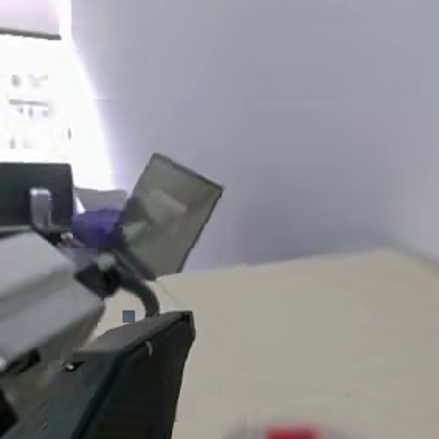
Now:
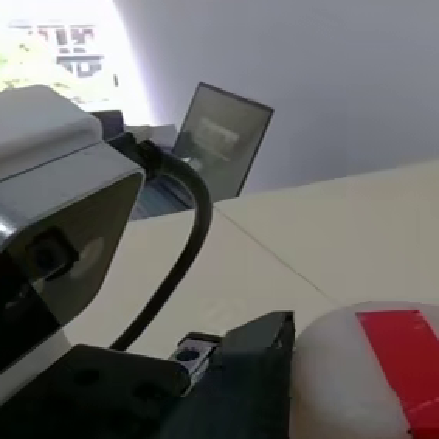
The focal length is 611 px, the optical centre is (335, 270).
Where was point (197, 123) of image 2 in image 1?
[148, 192]
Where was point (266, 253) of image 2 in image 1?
[201, 333]
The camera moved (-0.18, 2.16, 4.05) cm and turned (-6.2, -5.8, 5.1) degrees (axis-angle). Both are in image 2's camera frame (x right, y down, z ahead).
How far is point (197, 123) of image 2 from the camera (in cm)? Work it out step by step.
Match in image 1: (148, 192)
Lens distortion: small
With the camera's turn undone = (148, 192) rotated by (6.2, 5.8, -5.1) degrees = (202, 141)
Shift in y = 141 − 123 = 18 px
Pixels from centre = 141 − 270 = -129 px
Depth = (focal length × move down − pixels from centre × move ahead) ÷ shift = (611 × 2.16 − (-129) × 4.05) ÷ 18 = (1319.76 − (-522.45)) ÷ 18 = 1842.21 ÷ 18 = 102.3 cm
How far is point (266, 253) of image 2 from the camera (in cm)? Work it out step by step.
Match in image 1: (201, 333)
Lens distortion: small
With the camera's turn undone = (201, 333) rotated by (6.2, 5.8, -5.1) degrees = (268, 275)
Shift in y = 275 − 253 = 22 px
Pixels from centre = 275 − 270 = 5 px
Depth = (focal length × move down − pixels from centre × move ahead) ÷ shift = (611 × 2.16 − 5 × 4.05) ÷ 22 = (1319.76 − 20.25) ÷ 22 = 1299.51 ÷ 22 = 59.1 cm
